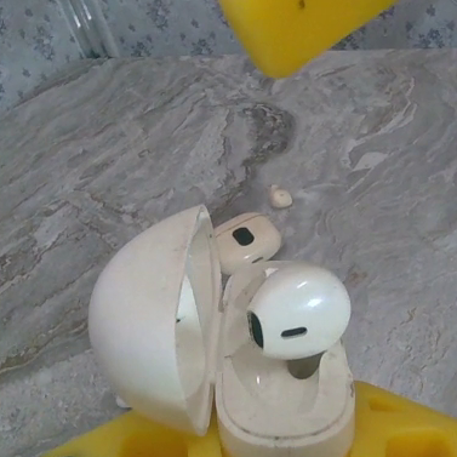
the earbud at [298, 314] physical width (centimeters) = 1.3
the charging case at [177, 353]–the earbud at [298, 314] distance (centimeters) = 1.7
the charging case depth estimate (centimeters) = 6.0
